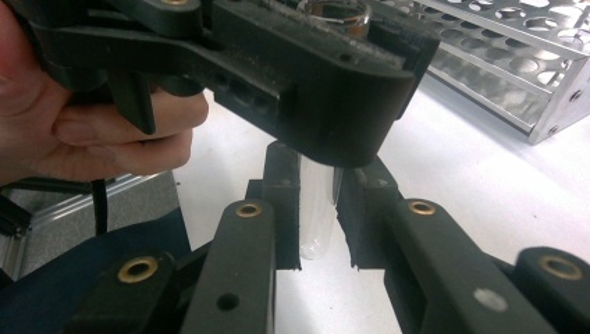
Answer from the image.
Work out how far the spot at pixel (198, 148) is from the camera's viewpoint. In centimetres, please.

About 29.1 cm

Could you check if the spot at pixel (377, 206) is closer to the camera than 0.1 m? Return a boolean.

True

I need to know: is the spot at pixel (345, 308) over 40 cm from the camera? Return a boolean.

False

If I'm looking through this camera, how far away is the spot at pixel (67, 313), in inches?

About 9.6 in

